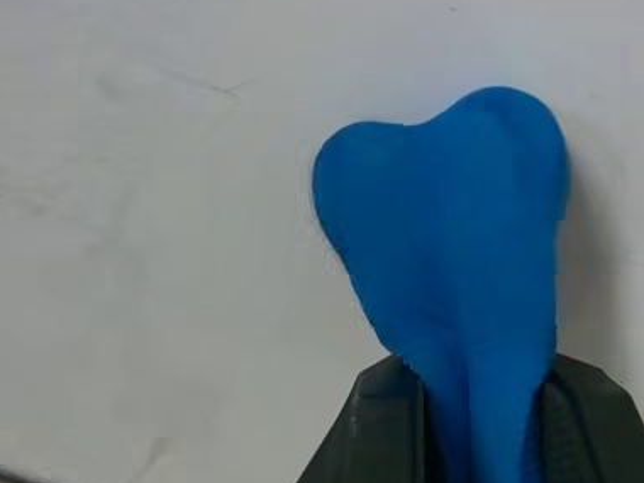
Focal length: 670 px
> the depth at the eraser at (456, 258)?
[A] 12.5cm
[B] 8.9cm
[B]
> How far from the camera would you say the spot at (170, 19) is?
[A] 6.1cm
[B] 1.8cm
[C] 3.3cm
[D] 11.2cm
[D]
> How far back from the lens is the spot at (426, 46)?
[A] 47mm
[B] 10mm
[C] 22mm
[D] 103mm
[D]
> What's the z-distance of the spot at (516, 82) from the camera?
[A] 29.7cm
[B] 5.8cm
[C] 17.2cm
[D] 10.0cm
[D]
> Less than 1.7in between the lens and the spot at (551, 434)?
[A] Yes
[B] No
[B]
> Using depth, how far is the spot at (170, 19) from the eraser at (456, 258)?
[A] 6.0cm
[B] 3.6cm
[A]
